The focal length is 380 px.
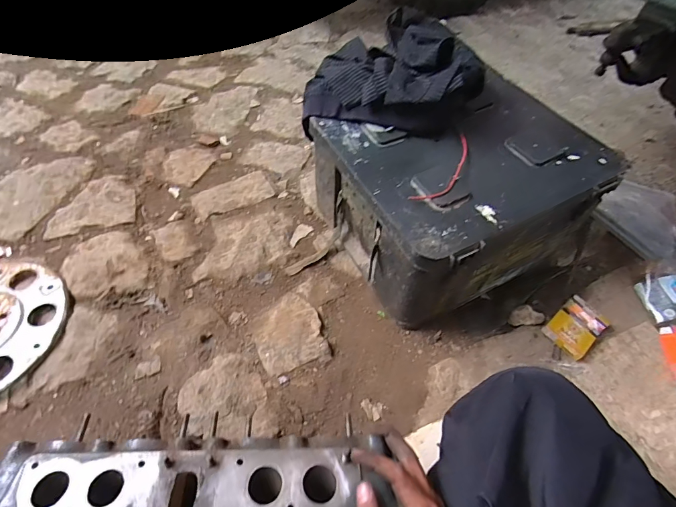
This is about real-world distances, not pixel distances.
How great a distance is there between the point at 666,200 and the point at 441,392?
650mm

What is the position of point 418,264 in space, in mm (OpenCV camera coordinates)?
(107, 14, 514)

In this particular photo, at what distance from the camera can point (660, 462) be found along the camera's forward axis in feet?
1.817

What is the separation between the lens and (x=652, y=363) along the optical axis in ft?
2.097

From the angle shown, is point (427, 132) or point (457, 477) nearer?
point (457, 477)

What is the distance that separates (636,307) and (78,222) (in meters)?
1.095

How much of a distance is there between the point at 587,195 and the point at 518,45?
3.151ft

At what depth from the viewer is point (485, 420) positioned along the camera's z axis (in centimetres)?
40.5

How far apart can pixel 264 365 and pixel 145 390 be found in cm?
18.8

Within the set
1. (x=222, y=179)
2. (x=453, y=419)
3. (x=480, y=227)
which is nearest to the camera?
(x=453, y=419)

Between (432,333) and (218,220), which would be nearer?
(432,333)

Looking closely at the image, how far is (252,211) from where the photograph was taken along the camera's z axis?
81.4 cm

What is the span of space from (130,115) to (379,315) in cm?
87.6

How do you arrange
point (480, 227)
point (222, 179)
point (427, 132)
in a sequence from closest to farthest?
point (480, 227), point (427, 132), point (222, 179)

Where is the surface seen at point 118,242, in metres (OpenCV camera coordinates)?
(-0.441, -0.021, 0.742)

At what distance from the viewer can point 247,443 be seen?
40.6 centimetres

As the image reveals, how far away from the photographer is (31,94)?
1058 millimetres

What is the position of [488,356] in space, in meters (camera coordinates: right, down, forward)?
(0.248, 0.171, 0.638)

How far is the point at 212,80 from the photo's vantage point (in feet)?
3.717

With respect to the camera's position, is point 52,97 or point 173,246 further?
point 52,97

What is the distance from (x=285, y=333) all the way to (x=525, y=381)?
0.362 m

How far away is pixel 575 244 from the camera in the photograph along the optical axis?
0.757m

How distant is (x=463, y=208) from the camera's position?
53.4 cm
